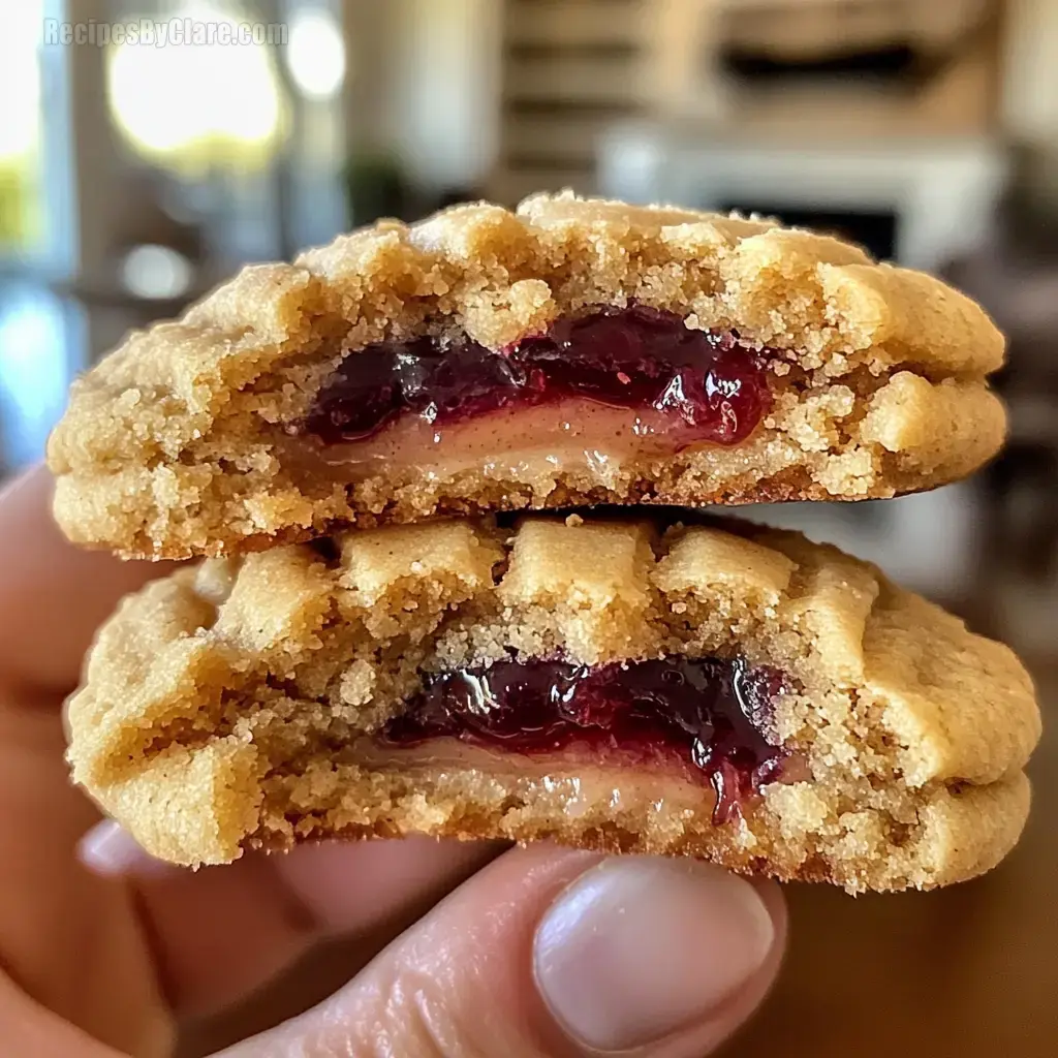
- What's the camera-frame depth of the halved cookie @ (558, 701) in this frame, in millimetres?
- 123 mm
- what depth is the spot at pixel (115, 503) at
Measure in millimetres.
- 119 mm
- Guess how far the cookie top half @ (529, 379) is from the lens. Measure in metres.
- 0.123 m
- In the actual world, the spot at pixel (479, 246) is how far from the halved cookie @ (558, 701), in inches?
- 1.3 in
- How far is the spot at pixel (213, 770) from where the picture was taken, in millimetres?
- 116 mm
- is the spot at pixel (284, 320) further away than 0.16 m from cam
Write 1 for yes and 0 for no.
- 0
